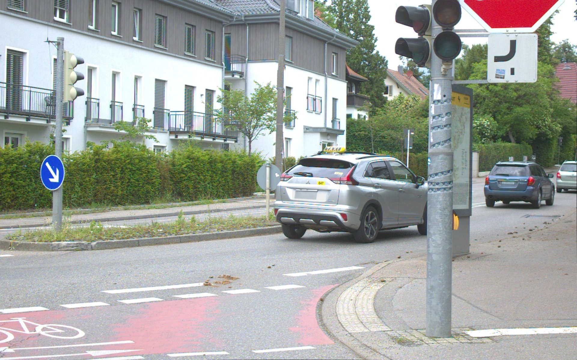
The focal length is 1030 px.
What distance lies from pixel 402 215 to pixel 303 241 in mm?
1995

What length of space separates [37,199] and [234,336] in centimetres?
2244

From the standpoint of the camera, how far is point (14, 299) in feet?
36.8

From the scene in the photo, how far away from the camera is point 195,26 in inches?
2003

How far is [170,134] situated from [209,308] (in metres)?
37.8

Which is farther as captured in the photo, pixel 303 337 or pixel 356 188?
pixel 356 188

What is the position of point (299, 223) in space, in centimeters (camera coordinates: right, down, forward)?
(23, 84, 1839)

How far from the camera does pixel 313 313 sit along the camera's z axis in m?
10.6

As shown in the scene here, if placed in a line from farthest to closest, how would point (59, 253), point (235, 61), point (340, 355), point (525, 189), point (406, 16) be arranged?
point (235, 61) > point (525, 189) > point (59, 253) > point (406, 16) > point (340, 355)

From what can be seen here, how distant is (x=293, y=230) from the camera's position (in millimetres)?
19347

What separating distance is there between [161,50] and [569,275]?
118ft

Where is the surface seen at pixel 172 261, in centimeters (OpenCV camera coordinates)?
(-170, 126, 1529)

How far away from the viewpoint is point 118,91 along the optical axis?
145 ft

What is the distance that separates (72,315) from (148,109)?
122 feet

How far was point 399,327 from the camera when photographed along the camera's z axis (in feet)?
31.7

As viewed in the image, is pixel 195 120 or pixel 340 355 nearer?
pixel 340 355

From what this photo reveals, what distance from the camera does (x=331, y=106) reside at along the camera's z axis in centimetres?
6576

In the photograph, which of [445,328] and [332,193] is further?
[332,193]

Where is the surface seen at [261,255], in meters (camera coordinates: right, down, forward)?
(-0.40, 1.26, 16.44)

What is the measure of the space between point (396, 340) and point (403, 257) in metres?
7.43

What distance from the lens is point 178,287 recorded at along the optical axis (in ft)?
40.5

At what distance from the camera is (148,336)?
29.7 feet

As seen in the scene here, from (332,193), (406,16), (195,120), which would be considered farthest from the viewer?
(195,120)
